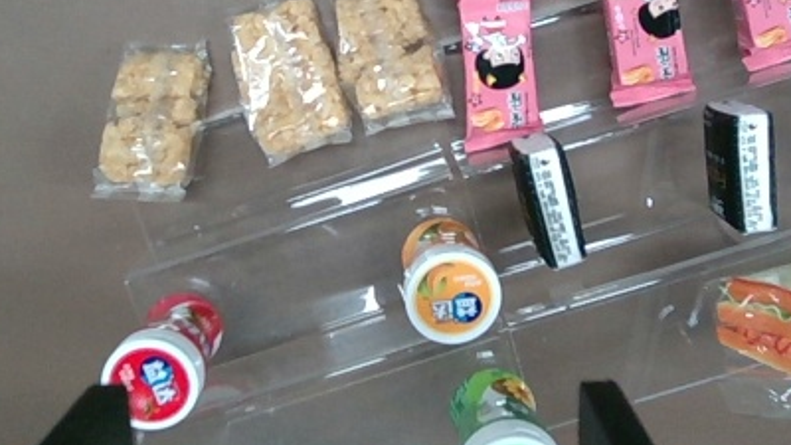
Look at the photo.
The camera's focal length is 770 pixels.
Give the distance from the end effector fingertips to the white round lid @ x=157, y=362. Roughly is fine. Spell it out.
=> Three hundred ten millimetres
